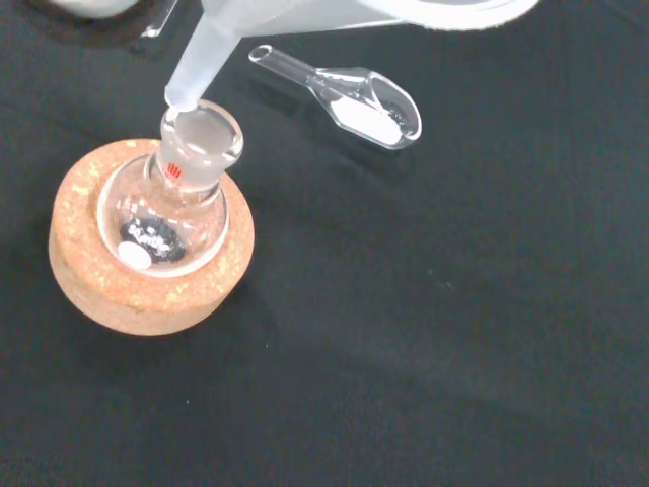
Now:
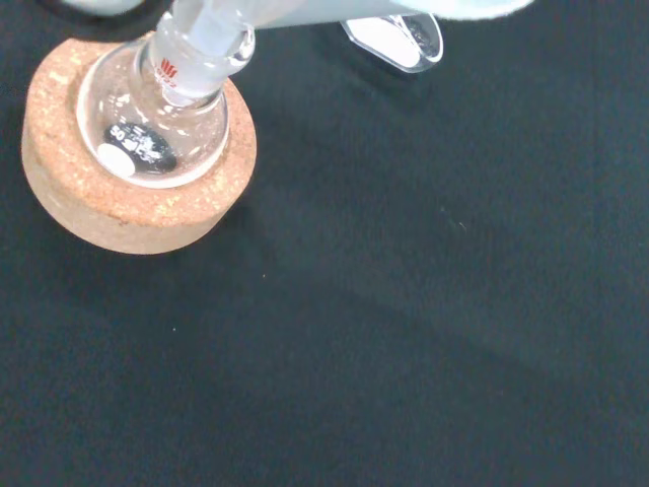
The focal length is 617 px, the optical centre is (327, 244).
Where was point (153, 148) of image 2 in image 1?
[165, 241]
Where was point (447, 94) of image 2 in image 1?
[429, 165]
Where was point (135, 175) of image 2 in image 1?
[150, 267]
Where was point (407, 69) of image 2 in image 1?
[389, 146]
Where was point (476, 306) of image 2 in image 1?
[466, 361]
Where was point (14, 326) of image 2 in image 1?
[47, 408]
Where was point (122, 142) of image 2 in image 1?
[138, 239]
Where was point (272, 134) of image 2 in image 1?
[269, 216]
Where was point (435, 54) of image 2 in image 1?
[414, 132]
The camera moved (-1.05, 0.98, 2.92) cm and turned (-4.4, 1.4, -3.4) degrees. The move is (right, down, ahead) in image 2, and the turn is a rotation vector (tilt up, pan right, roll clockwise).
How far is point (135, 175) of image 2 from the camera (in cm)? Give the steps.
Same point in image 1: (150, 267)
Lens distortion: small
Without the rotation = (150, 267) rotated by (4.4, -1.4, 3.4) degrees = (134, 209)
Parallax in y = 209 - 175 = 34 px
Pixels from centre = 209 - 244 = -35 px
Depth = (focal length * move down - pixels from centre * move ahead) / parallax = (617 * 0.98 - (-35) * 2.92) / 34 = (604.66 - (-102.2)) / 34 = 706.86 / 34 = 20.8 cm
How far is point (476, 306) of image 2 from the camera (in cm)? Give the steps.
Same point in image 1: (466, 361)
Lens distortion: small
Without the rotation = (466, 361) rotated by (4.4, -1.4, 3.4) degrees = (443, 320)
Parallax in x = 443 - 476 = -33 px
Pixels from centre = 443 - 327 = 116 px
Depth = (focal length * move right - pixels from centre * move ahead) / parallax = (617 * (-1.05) - 116 * 2.92) / (-33) = (-647.85 - 338.72) / (-33) = -986.57 / (-33) = 29.9 cm
